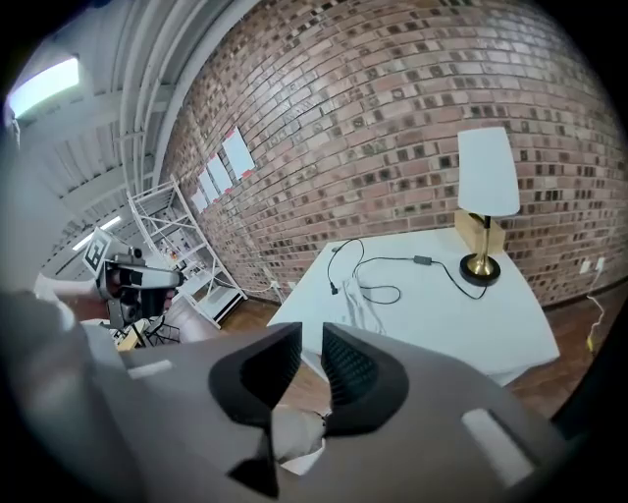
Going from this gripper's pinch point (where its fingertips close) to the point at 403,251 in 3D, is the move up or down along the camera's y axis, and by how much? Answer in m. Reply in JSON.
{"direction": "up", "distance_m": 0.041}

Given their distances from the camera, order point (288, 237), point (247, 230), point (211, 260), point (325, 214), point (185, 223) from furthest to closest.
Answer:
point (211, 260), point (185, 223), point (247, 230), point (288, 237), point (325, 214)

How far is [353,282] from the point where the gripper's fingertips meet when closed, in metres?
0.413

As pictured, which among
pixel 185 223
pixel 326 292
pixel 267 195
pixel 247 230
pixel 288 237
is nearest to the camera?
pixel 326 292

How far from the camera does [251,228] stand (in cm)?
115.4

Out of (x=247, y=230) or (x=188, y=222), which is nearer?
(x=247, y=230)

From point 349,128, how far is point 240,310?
7.381 feet

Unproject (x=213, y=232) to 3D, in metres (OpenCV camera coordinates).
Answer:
(-1.156, -0.193, 1.520)

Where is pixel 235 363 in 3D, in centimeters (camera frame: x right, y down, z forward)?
(-3.2, 4.8, 4.9)

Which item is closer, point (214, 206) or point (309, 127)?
point (309, 127)

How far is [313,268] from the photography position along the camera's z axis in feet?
2.280

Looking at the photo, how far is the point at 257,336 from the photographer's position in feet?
0.252

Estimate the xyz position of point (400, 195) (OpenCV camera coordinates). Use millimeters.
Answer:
(386, -239, 579)

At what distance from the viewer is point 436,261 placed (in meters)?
0.414

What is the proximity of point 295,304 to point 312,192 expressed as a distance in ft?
1.851

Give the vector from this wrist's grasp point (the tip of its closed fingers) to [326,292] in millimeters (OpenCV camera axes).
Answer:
(53, 103, 415)

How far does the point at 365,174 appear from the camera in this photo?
0.602 metres

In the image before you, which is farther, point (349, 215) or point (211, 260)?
point (211, 260)

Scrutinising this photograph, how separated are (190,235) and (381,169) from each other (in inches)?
104.46

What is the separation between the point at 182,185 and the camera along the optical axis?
1.349 metres

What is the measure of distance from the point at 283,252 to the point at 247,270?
2.350 feet

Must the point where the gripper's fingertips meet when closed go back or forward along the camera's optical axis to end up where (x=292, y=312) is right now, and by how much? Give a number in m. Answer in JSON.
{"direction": "forward", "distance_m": 0.383}

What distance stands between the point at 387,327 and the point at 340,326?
306mm

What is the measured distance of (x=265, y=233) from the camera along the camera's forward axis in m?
1.111

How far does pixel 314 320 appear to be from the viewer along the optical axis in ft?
1.406

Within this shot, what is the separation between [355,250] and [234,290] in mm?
2103

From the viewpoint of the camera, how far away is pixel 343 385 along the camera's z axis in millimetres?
74
